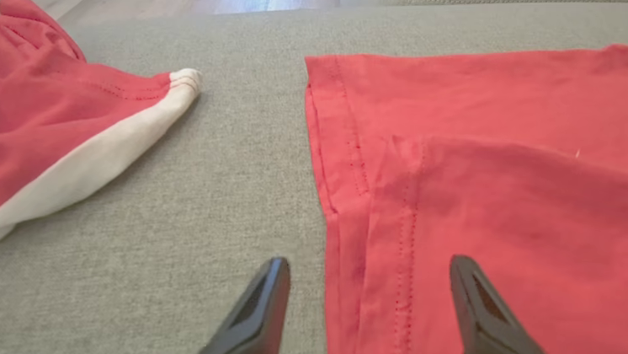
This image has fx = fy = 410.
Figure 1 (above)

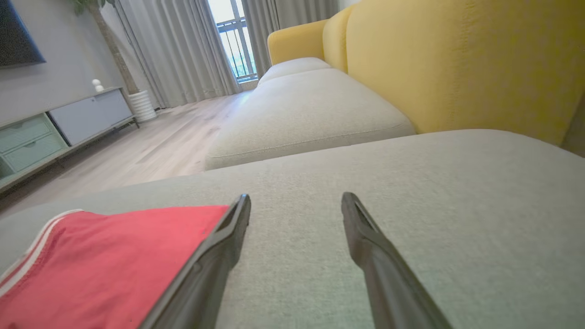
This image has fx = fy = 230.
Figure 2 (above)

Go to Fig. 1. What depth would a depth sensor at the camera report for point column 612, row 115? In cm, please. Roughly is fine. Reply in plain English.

The range from the camera to point column 612, row 115 is 19 centimeters.

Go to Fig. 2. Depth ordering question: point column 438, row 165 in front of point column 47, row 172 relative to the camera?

Yes.

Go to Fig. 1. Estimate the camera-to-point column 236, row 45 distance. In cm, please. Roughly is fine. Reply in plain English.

Relative to the camera, point column 236, row 45 sits at a depth of 31 centimeters.

